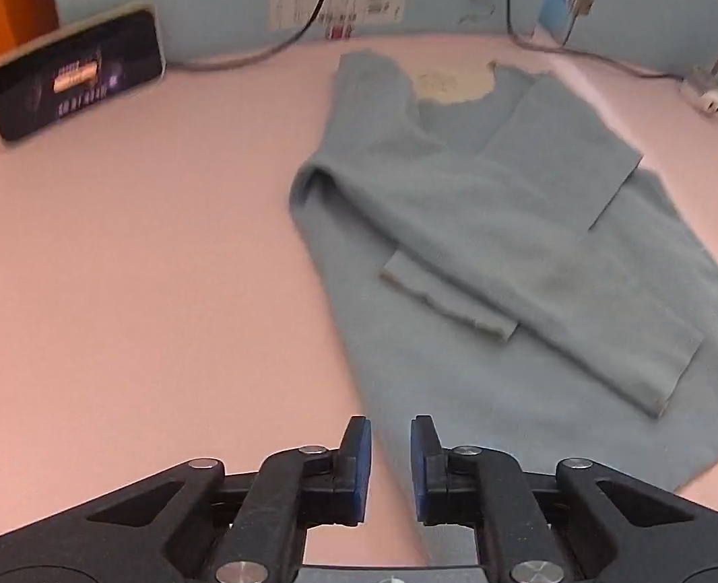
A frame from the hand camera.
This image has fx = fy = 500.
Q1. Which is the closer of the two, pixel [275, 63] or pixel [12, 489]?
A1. pixel [12, 489]

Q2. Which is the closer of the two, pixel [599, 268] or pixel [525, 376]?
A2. pixel [525, 376]

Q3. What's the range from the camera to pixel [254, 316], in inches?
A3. 10.2 in

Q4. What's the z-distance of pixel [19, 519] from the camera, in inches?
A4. 7.1 in

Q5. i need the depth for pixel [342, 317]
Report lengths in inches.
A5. 10.0 in

